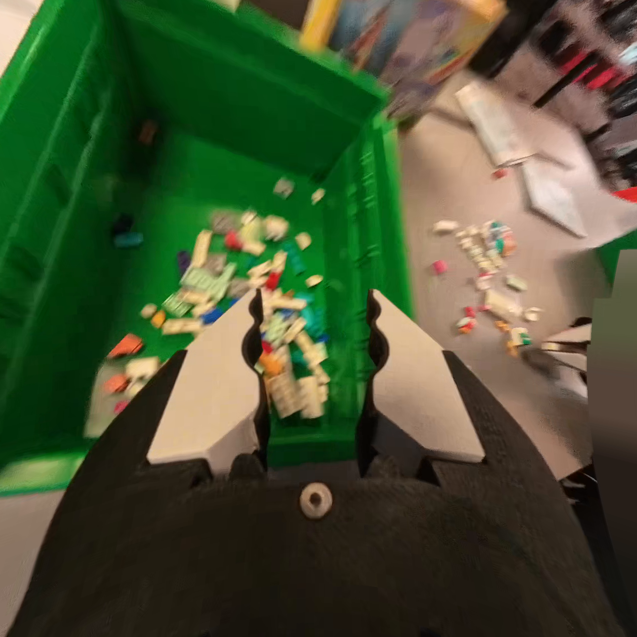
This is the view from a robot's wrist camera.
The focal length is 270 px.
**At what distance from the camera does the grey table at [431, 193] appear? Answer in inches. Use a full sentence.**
The grey table at [431, 193] lies at roughly 15.7 inches from the camera.

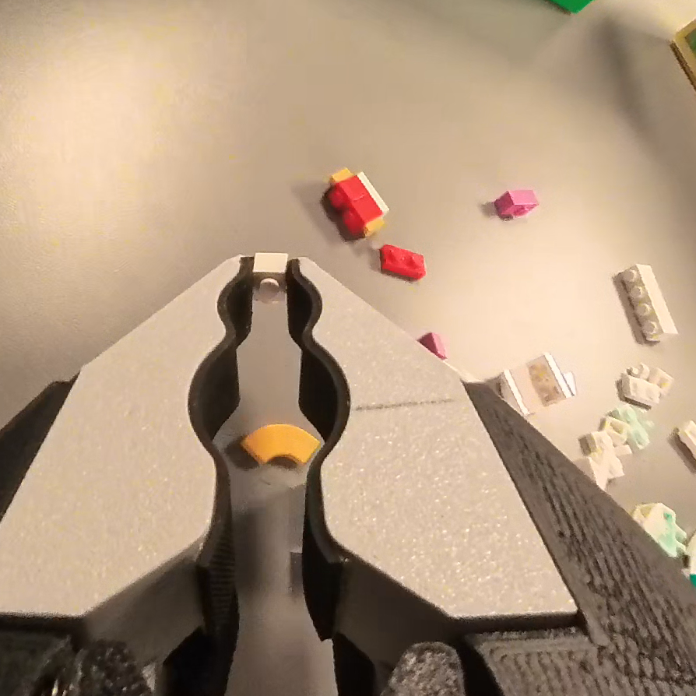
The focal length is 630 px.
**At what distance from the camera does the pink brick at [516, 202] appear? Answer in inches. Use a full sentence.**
The pink brick at [516, 202] lies at roughly 9.9 inches from the camera.

